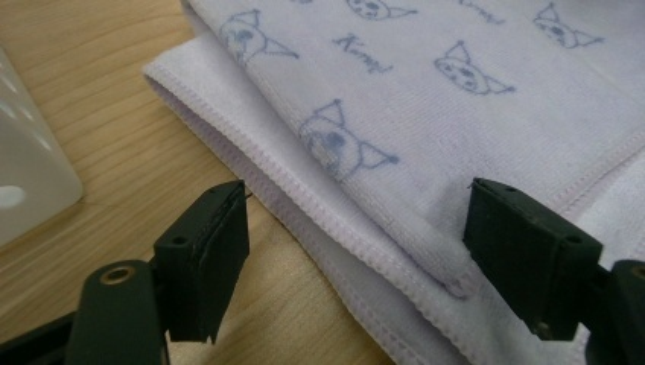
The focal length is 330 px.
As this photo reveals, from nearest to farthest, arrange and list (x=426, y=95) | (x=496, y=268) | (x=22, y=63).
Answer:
1. (x=496, y=268)
2. (x=426, y=95)
3. (x=22, y=63)

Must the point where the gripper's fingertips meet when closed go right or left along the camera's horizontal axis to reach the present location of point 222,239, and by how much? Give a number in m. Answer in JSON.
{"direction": "left", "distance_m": 0.033}

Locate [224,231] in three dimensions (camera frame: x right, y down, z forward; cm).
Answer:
(-2.3, 1.1, 7.7)

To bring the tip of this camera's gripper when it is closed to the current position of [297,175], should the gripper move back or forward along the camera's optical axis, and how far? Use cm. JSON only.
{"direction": "back", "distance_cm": 2.6}

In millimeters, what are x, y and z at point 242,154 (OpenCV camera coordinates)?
(-25, -9, 103)

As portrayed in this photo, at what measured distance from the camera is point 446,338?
81 mm

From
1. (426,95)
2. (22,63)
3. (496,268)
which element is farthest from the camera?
(22,63)

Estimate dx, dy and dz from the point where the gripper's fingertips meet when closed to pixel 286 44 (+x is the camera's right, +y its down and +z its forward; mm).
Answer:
(-22, -57, 4)

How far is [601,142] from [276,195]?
0.113 meters

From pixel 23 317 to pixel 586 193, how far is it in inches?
6.68

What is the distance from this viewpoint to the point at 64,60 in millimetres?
147

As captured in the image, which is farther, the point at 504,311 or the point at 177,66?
the point at 177,66

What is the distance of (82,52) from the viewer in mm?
149

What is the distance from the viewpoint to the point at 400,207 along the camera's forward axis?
0.083m

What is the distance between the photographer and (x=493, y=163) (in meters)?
0.093

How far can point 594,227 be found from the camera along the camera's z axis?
9.2 centimetres

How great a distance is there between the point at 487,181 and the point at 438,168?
1.3cm

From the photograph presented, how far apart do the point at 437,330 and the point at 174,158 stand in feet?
0.354

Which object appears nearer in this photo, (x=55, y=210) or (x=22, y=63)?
(x=55, y=210)

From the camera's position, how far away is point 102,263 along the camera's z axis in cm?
10.8

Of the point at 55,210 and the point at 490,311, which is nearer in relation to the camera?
the point at 490,311

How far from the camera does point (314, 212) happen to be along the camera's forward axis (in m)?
0.084

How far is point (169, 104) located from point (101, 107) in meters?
0.041

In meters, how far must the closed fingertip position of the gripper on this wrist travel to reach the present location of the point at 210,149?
0.059

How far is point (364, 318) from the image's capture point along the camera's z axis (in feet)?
0.285

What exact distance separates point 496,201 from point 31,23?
0.691 ft

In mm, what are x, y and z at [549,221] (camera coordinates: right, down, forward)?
(46, 8, 67)
